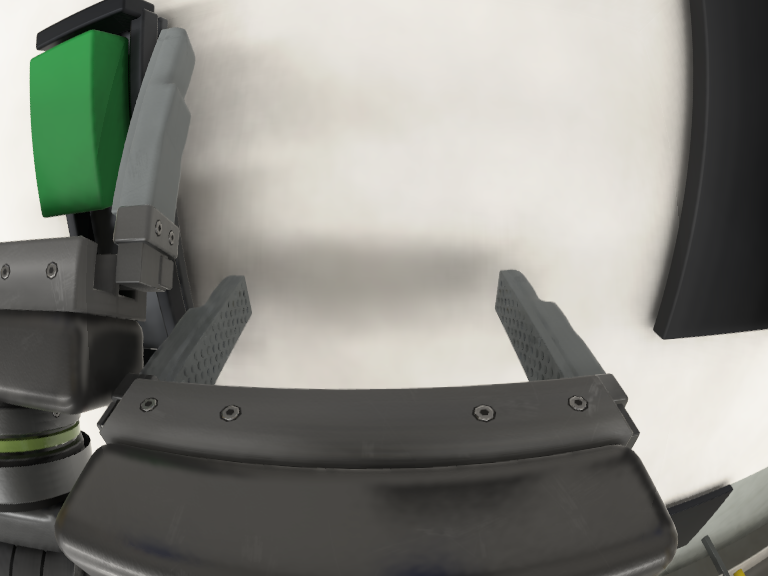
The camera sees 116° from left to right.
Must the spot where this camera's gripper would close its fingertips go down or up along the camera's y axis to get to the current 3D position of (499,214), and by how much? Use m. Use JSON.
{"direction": "up", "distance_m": 0.037}

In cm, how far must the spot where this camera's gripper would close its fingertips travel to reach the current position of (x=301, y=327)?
5.7

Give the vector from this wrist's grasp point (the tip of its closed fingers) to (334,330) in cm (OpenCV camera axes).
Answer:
(-2.1, 2.1, 3.7)

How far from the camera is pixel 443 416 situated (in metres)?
0.069

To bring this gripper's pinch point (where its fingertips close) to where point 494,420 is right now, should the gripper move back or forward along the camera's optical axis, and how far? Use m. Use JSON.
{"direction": "back", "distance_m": 0.097}

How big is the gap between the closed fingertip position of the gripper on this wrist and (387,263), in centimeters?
2.7

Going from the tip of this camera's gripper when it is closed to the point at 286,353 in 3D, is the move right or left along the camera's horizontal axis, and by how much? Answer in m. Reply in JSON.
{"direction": "left", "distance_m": 0.050}

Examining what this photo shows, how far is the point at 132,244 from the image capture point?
0.091 metres

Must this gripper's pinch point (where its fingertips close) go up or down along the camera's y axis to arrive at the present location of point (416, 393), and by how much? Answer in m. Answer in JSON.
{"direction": "down", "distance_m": 0.020}

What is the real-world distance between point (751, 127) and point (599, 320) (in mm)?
154

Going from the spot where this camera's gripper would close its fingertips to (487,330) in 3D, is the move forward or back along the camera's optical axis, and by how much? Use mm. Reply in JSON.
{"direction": "forward", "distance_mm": 36}

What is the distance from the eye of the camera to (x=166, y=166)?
10.1 centimetres

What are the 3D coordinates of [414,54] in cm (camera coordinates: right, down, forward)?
(1.4, -10.4, 14.6)

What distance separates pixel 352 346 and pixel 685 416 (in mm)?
281

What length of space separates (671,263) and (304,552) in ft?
0.741

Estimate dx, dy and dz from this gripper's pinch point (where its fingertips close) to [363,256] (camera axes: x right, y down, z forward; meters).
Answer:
(-0.004, -0.017, 0.020)

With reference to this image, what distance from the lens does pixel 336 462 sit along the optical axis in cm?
6.0

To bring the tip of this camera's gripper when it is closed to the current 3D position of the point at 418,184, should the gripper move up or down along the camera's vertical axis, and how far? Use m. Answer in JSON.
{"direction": "up", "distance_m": 0.050}

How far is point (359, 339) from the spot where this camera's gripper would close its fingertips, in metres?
0.047

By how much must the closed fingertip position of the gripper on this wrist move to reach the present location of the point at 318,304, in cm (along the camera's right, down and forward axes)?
(-2.9, 0.7, 3.1)
